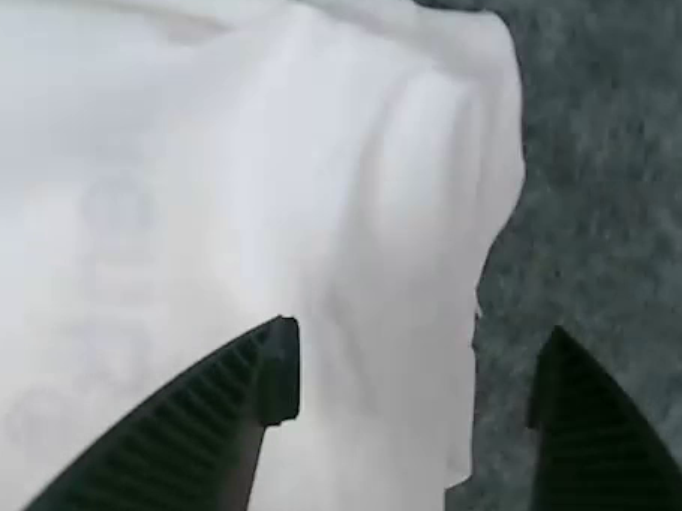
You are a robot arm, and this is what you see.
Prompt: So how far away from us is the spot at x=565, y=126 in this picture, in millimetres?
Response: 155 mm.

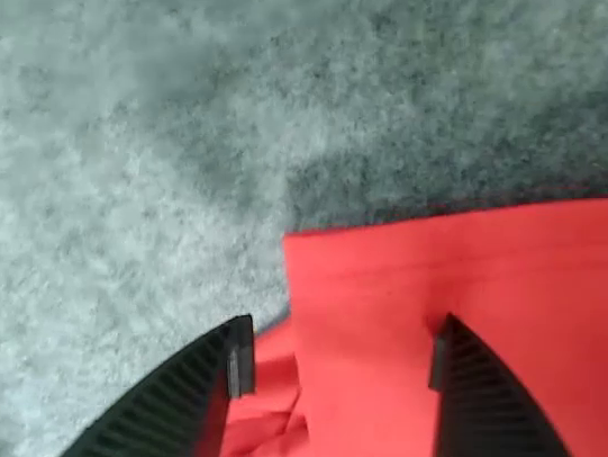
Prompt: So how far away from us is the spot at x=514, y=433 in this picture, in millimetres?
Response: 88 mm.

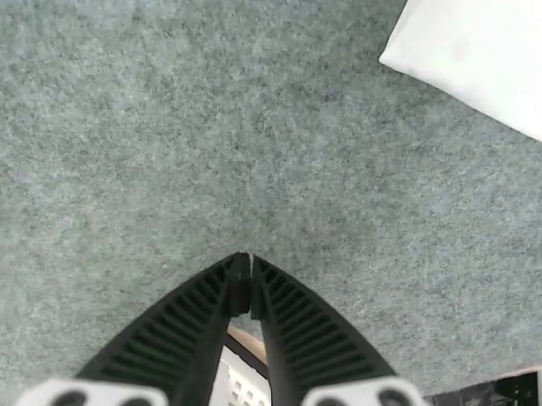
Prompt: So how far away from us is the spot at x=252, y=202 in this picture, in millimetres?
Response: 234 mm.

